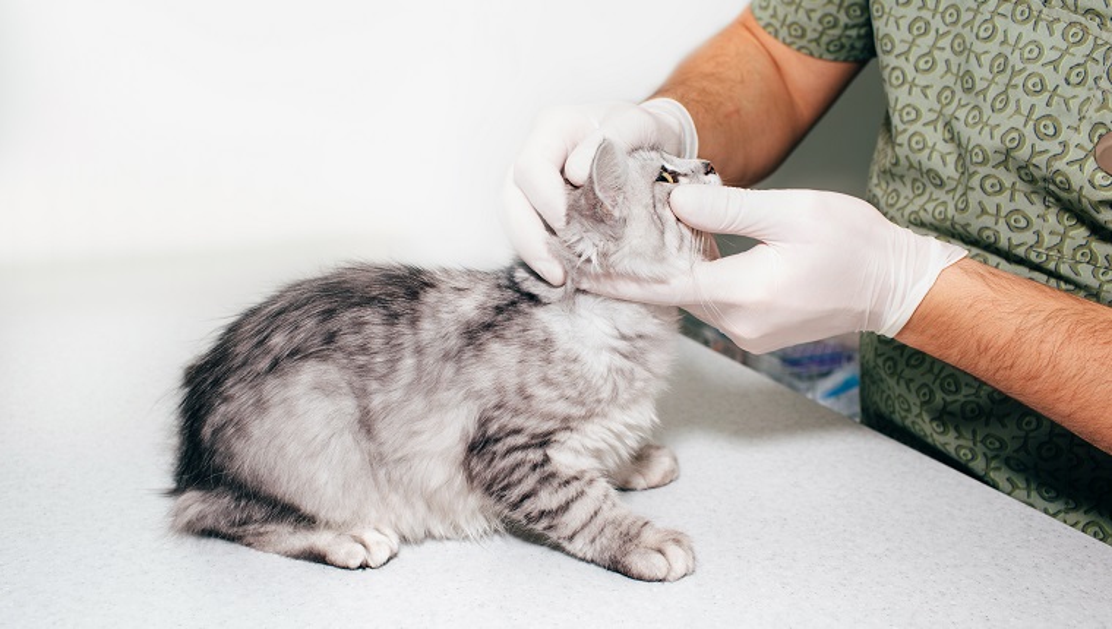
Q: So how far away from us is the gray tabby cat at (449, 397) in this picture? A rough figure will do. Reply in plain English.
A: The distance from the camera to the gray tabby cat at (449, 397) comes out to 68 cm.
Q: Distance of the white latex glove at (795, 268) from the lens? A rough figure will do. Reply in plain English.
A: The camera is separated from the white latex glove at (795, 268) by 70 cm.
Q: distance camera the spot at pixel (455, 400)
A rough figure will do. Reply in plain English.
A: The spot at pixel (455, 400) has a depth from the camera of 68 cm.
